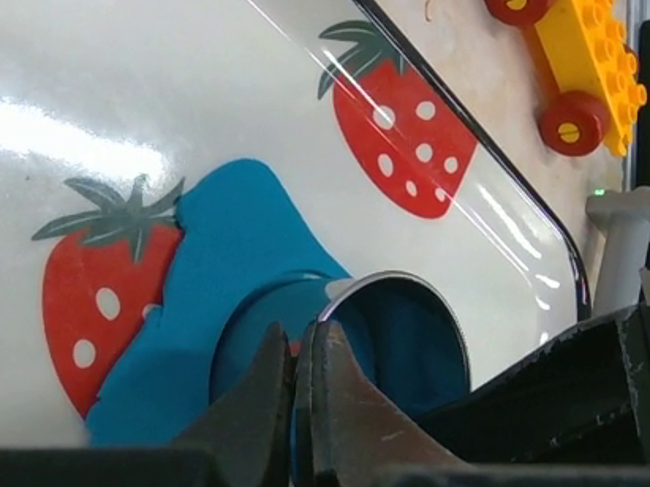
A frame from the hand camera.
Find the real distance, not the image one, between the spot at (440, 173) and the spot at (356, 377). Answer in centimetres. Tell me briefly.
14.8 cm
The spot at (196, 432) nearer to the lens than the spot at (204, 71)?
Yes.
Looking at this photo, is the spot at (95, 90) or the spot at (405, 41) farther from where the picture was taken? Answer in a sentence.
It's the spot at (405, 41).
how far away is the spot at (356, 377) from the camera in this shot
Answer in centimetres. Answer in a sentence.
It's 11.2 cm away.
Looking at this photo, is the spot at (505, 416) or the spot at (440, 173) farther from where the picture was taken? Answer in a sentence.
The spot at (440, 173) is further.
